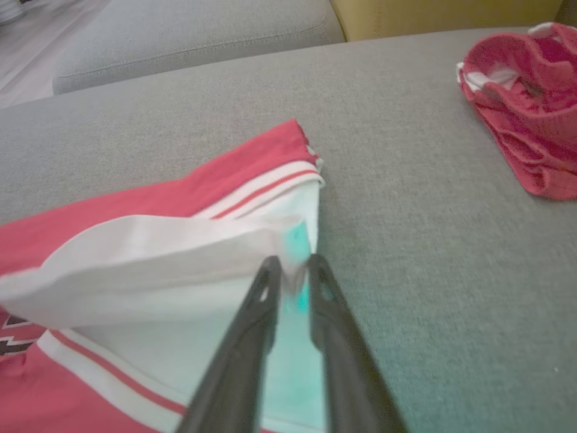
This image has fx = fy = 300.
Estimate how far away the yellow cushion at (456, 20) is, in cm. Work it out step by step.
Real size ≈ 33.3 cm
Endpoints: (339, 20), (551, 20)
Size in the image = 551 - 339 = 212 px
Distance = focal length · real size / size in the image = 300 · 33.3 / 212 = 47.1 cm
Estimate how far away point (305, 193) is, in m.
0.149
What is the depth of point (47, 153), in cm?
26.4
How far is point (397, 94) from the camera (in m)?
0.248
